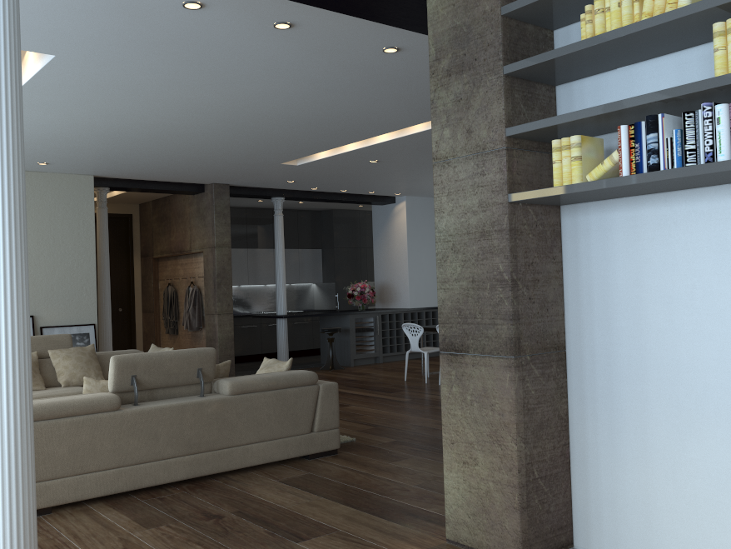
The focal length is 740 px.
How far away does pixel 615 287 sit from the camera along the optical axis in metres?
3.54

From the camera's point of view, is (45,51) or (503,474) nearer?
(503,474)

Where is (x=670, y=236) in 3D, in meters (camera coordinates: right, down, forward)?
(1.37, -0.17, 3.32)

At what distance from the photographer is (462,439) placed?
12.4 ft

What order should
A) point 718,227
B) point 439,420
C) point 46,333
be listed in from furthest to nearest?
point 46,333 > point 439,420 > point 718,227

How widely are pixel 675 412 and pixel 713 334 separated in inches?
15.8

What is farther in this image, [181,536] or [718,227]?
[181,536]

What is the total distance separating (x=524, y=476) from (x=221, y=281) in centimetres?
818

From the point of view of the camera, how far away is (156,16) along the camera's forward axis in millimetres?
4344

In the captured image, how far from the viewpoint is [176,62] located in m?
5.22

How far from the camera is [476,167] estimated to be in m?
3.68

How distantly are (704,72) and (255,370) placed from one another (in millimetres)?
10293

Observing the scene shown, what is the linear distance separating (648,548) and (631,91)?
213 cm

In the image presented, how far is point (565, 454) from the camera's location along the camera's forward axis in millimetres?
3740

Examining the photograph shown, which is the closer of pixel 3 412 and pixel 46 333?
pixel 3 412

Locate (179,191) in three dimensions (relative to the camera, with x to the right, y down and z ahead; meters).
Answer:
(-2.80, -1.26, 11.11)

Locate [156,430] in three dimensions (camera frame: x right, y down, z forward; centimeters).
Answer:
(-144, 107, 507)

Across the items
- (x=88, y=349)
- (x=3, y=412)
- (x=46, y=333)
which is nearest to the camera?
(x=3, y=412)

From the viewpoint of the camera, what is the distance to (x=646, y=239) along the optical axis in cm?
341

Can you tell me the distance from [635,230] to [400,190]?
30.7 ft

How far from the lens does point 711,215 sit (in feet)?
10.4

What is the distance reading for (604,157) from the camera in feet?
11.1

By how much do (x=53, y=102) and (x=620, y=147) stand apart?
4907mm
